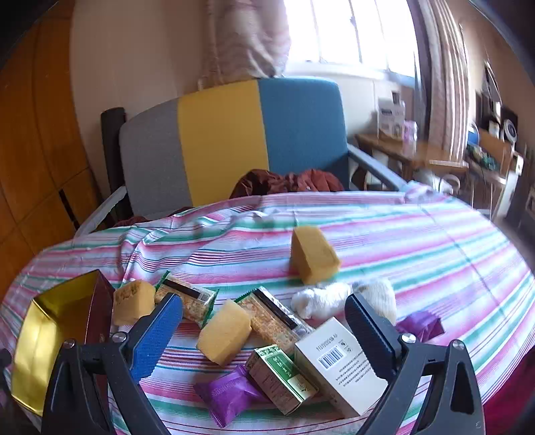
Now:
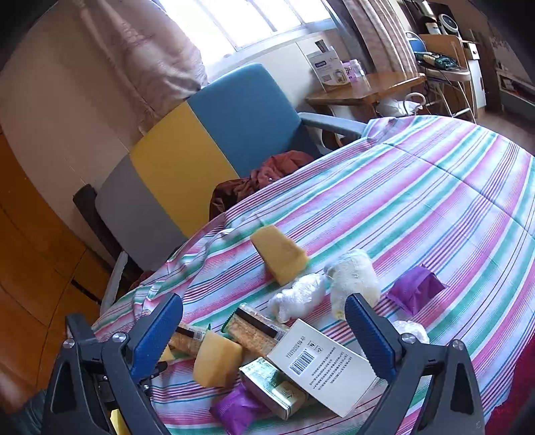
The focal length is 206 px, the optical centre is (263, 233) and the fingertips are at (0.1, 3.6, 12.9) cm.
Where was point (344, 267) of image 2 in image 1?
[376, 288]
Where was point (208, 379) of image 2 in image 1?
[217, 352]
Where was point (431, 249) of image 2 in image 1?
[435, 304]
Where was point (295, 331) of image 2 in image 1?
[328, 327]
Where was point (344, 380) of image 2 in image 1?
[367, 381]
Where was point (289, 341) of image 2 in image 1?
[321, 335]
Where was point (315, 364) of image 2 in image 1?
[343, 361]
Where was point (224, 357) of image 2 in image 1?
[239, 334]
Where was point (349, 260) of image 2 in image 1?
[381, 284]
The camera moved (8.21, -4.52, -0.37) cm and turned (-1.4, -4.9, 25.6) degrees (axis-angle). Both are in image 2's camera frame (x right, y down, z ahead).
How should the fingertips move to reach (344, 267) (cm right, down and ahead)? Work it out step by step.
In image 1: (376, 288)
Lens distortion: too large to triangulate
Depth by eye: about 21.0 cm
Right of the camera: about 8.9 cm
Down from the camera: about 3.7 cm
From the fingertips = (right, down, depth) - fingertips = (8.9, 3.7, 21.0) - (0.1, 3.6, 12.9) = (8.8, 0.1, 8.1) cm
Between the fingers? no
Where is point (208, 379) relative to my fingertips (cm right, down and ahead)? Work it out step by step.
In image 1: (217, 352)
Lens distortion: too large to triangulate
Depth by eye: about 17.9 cm
Right of the camera: about -6.0 cm
Down from the camera: about 16.0 cm
From the fingertips = (right, down, depth) - fingertips = (-6.0, 16.0, 17.9) - (0.1, 3.6, 12.9) = (-6.1, 12.4, 5.0) cm
Between the fingers? no
